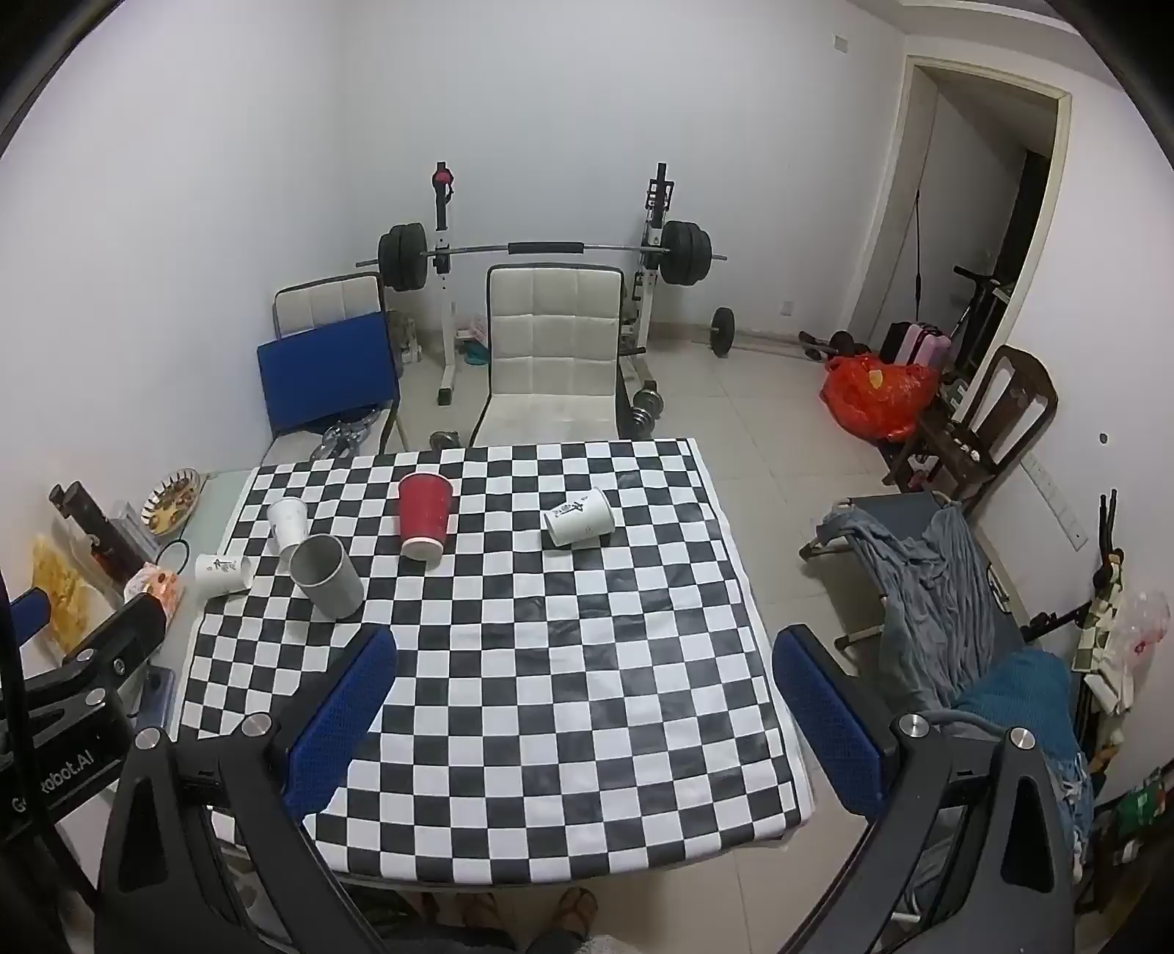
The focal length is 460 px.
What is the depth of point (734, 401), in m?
2.37
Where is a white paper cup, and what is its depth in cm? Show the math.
Location: (585, 518)
Opposite edges: (549, 533), (609, 507)
Apparent size = √((609 − 549)² + (533 − 507)²) = 65 px
Real size ≈ 10.1 cm
Distance from the camera = focal length × real size / apparent size = 460 × 10.1 / 65 = 71.5 cm
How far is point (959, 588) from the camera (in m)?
1.27
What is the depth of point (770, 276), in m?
2.50
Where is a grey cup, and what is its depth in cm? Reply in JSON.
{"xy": [307, 564], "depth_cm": 57.9}
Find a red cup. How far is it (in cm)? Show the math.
Location: (425, 494)
Opposite edges: (425, 472), (425, 563)
Apparent size = 563 − 472 = 91 px
Real size ≈ 14.4 cm
Distance from the camera = focal length × real size / apparent size = 460 × 14.4 / 91 = 72.8 cm
